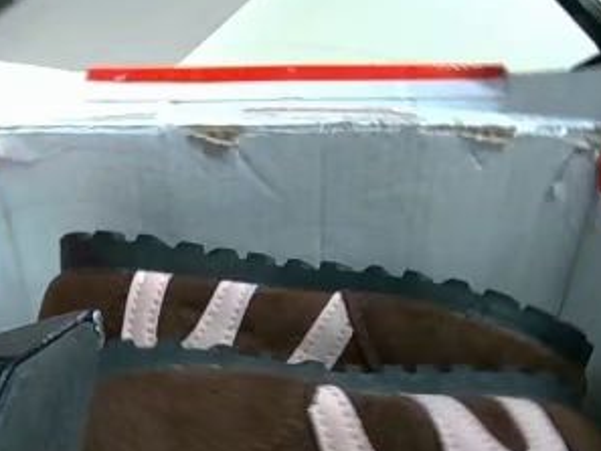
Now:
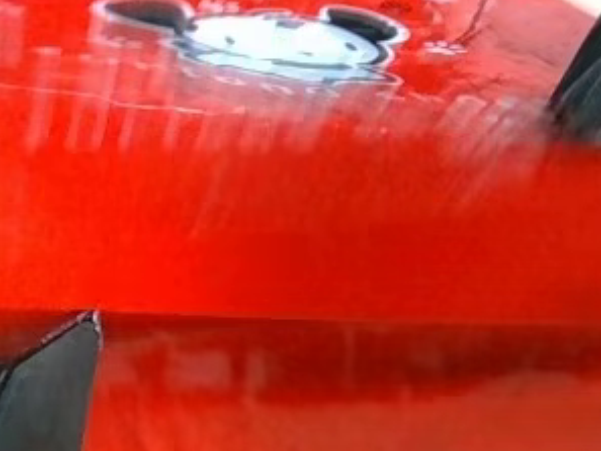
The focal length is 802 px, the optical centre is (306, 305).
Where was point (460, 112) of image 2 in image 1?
moved
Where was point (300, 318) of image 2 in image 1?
moved
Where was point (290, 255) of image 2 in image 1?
moved
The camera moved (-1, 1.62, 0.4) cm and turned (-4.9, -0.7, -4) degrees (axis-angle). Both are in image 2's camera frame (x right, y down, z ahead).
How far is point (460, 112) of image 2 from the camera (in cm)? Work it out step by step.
Match in image 1: it moved, so can't triangulate
Depth by eye ≈ 12.2 cm
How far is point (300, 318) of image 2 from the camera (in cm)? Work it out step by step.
Match in image 1: it moved, so can't triangulate
Depth by eye ≈ 12.1 cm
